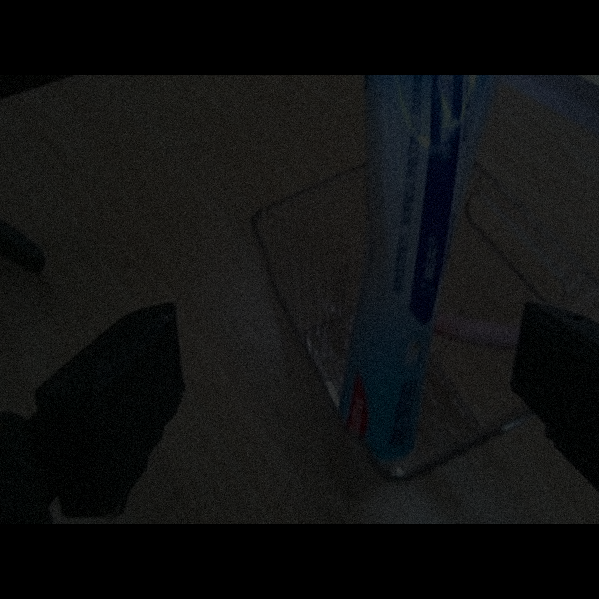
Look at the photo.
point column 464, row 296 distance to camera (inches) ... 8
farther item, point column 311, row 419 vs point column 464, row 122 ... point column 311, row 419
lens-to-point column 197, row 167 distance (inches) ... 13
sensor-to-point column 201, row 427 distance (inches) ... 9
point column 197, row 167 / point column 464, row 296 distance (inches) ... 9
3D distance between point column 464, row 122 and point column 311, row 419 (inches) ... 6
